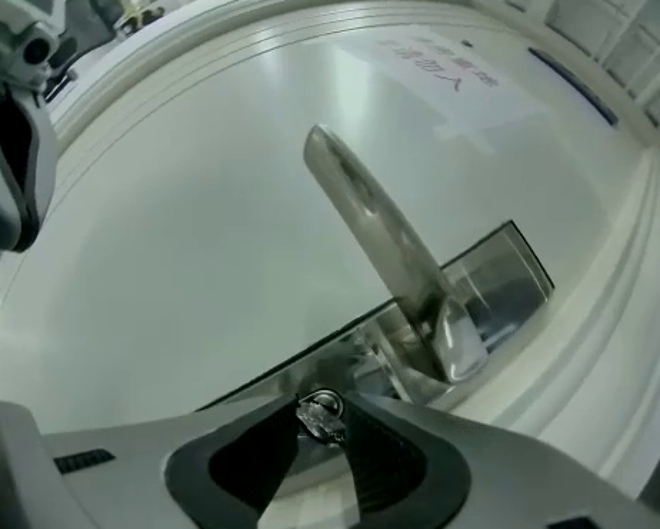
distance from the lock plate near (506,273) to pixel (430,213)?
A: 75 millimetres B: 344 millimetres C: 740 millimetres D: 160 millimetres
A: 75 millimetres
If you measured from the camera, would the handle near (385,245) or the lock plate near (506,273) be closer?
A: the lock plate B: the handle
B: the handle
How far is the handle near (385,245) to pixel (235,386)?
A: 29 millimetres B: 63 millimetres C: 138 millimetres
C: 138 millimetres
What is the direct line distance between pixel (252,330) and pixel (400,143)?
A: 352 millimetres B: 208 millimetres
B: 208 millimetres
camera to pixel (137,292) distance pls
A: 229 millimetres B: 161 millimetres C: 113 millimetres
B: 161 millimetres
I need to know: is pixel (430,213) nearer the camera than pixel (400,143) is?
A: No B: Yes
B: Yes
